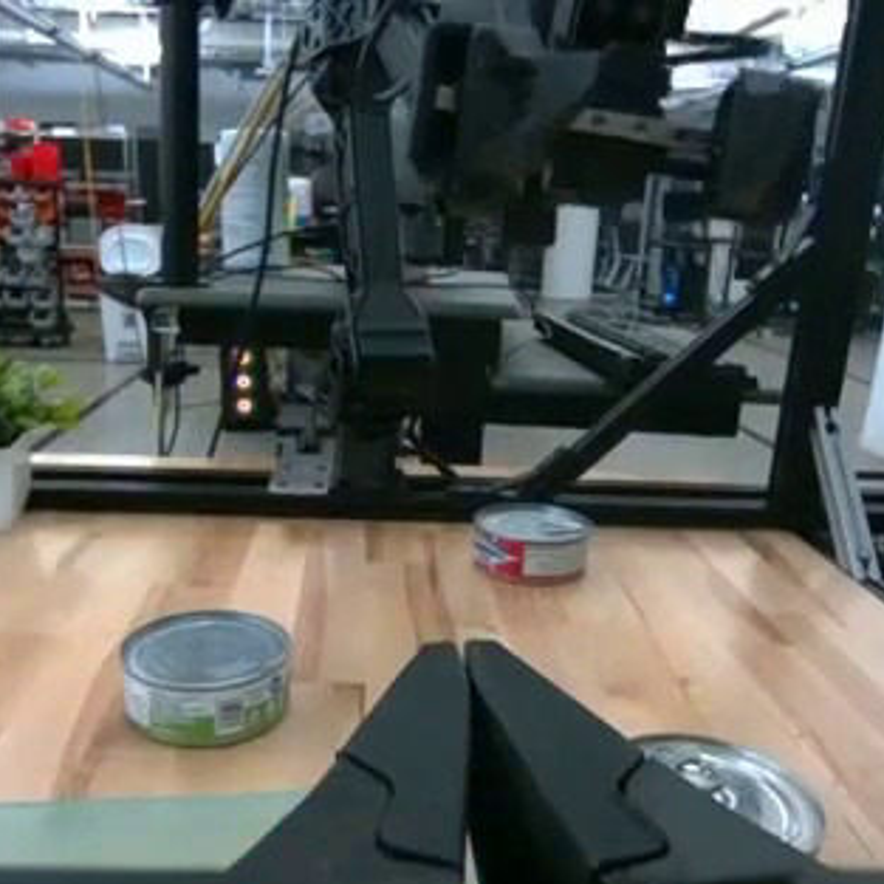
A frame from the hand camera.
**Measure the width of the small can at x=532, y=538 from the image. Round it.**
I'd put it at 8 centimetres.

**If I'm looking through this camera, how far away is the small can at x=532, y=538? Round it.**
Estimated at 64 centimetres.

